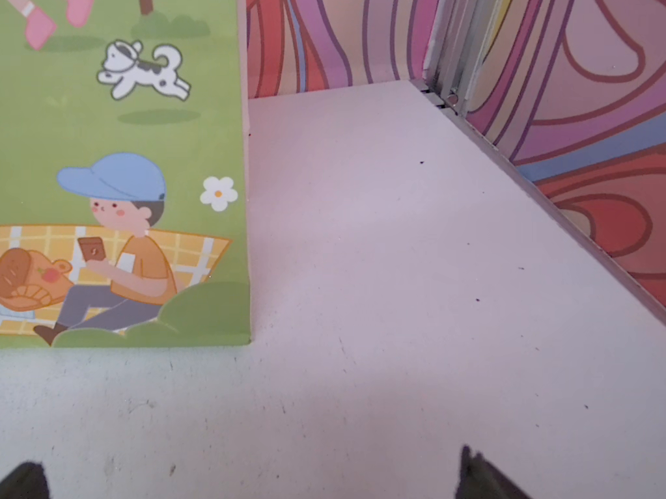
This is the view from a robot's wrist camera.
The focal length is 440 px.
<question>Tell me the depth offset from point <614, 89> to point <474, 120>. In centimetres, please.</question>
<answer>About 14.0 cm further away.</answer>
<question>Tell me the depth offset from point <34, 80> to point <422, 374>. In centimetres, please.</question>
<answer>About 10.1 cm further away.</answer>
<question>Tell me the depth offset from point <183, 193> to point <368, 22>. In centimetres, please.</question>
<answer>About 27.1 cm further away.</answer>
